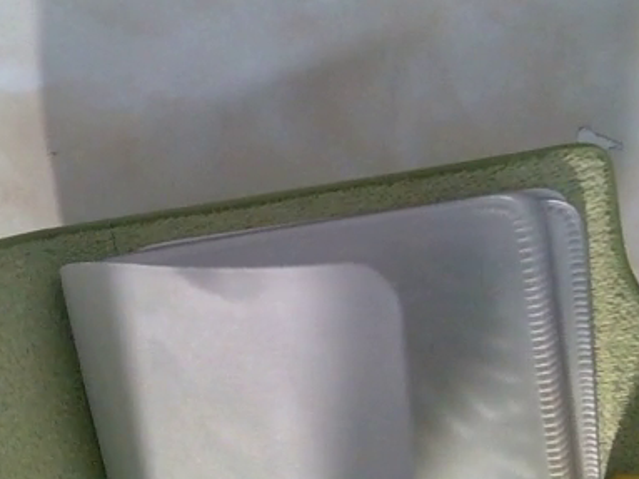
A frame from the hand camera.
In terms of depth, which comes first from the camera: the spot at 192,194 or the spot at 316,443? Reply in plain English. The spot at 316,443 is closest.
Give an estimate of the distance between the spot at 216,379 and the spot at 541,351. Reply in plain English. That's roughly 4.4 cm.
From the camera's viewpoint, is the spot at 249,59 closer in than the spot at 411,266? (Y/N) N
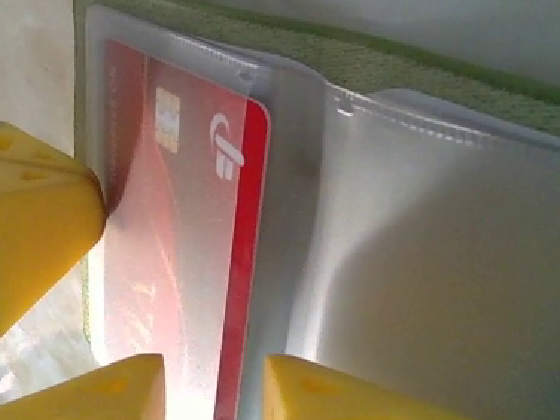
In terms of depth, which comes first from the camera: the spot at 78,346 or the spot at 405,55? Reply in plain English. The spot at 405,55 is closest.
Give an estimate of the distance between the spot at 408,280 and the spot at 413,335. Reply in plain English. That's roughly 0.9 cm.
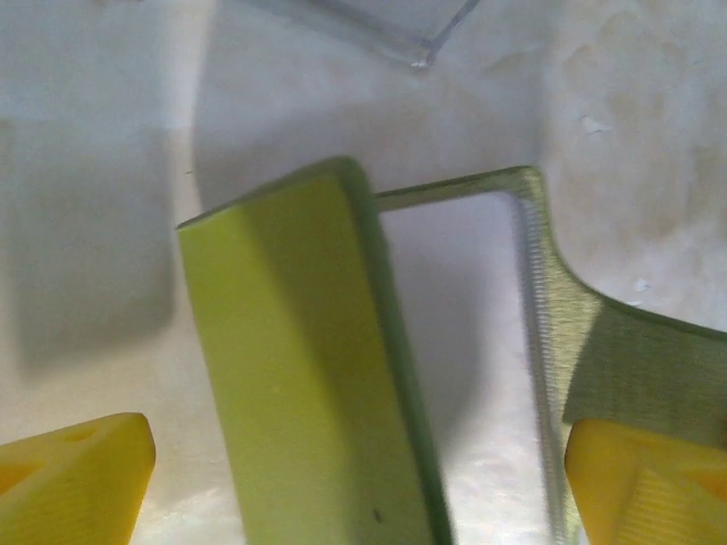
In terms of depth, which comes first from the camera: the spot at 498,150 or the spot at 106,352? Reply in plain English. The spot at 106,352 is closest.
Give an estimate of the distance between the spot at 384,47 and the spot at 272,150. Reply in plain English. That's roughly 4.7 cm.
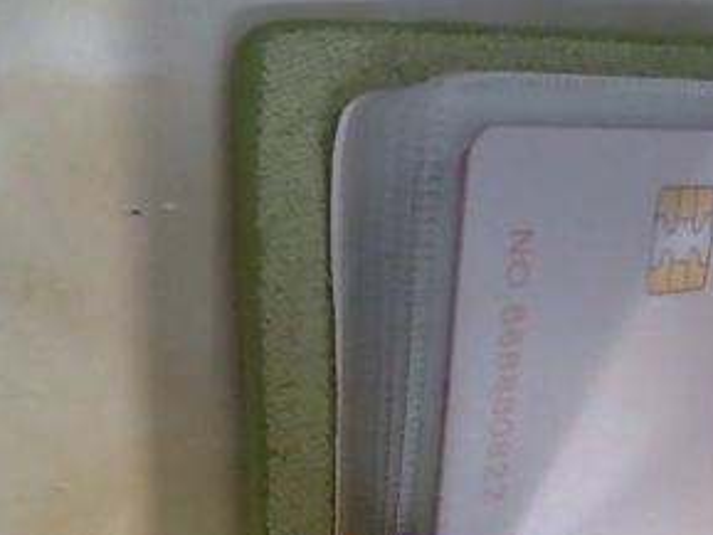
Give an estimate of the distance between the spot at 304,353 and the spot at 168,518. Reply in plain English. That's roughly 1.8 cm.
